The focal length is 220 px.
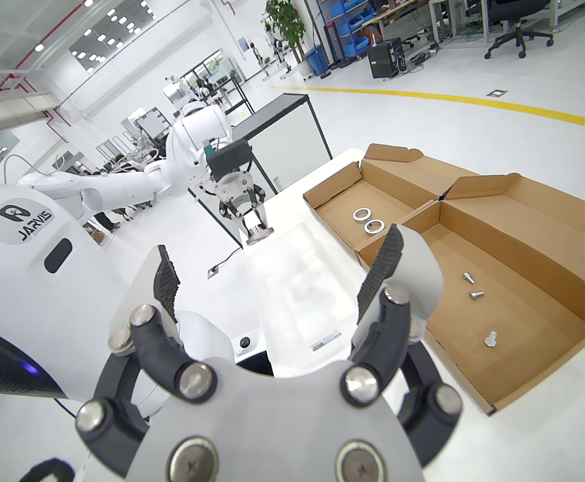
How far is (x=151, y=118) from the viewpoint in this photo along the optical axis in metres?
4.487

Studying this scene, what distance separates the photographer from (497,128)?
4.988 ft

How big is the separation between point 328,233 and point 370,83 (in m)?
3.942

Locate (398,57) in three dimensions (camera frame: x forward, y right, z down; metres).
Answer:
(3.023, 1.747, -2.642)

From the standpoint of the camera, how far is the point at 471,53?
8.040 feet

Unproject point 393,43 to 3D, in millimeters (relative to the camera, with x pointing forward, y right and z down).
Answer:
(2926, 1640, -2782)

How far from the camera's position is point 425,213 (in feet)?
1.558

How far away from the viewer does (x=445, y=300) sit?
1.280ft

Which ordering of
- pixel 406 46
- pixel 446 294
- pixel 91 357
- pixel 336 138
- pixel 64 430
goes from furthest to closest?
pixel 406 46
pixel 336 138
pixel 64 430
pixel 446 294
pixel 91 357

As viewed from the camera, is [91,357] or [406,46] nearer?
[91,357]

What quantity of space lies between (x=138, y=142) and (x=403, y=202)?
571.1 centimetres

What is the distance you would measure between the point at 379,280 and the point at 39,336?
0.429 meters

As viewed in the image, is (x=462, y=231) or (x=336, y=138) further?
(x=336, y=138)

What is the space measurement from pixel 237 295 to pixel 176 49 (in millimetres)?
5289

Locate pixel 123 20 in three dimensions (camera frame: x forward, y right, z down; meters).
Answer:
(3.925, -3.091, -4.253)

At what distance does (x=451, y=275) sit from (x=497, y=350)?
14.5cm

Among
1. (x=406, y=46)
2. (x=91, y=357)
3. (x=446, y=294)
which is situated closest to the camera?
(x=91, y=357)

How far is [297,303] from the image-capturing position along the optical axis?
21.52 inches

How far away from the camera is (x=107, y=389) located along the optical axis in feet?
0.212

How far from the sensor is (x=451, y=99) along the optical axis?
2066 millimetres

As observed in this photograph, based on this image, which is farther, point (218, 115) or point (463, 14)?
point (463, 14)

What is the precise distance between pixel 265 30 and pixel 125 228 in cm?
491.1

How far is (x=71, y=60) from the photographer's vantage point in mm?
4100
